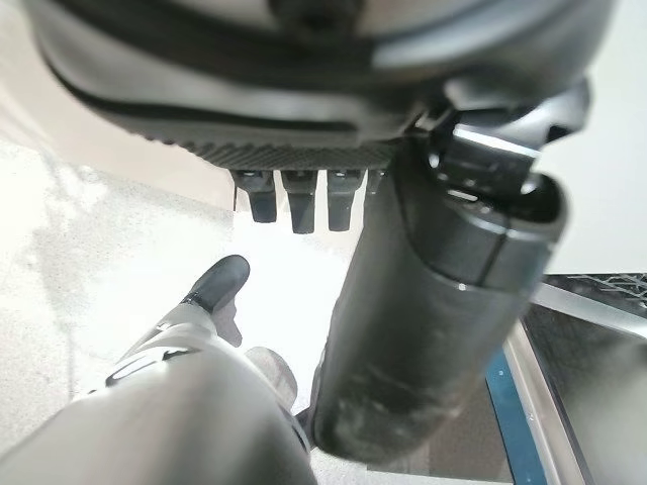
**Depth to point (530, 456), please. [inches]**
~15.5 inches

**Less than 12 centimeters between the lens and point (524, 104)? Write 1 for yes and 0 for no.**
1

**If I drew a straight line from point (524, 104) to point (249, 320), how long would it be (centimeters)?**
~64.9 centimeters

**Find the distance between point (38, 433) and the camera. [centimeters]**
~13.2 centimeters

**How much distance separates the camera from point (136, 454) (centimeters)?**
~11.7 centimeters

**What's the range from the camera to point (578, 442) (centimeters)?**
~38.1 centimeters

